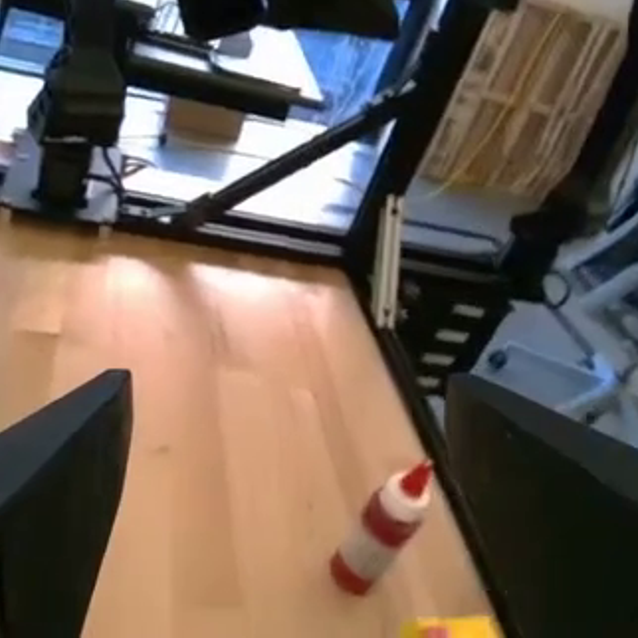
(1) What width must the gripper clear to close on the bottle?
Solution: 3.4 cm.
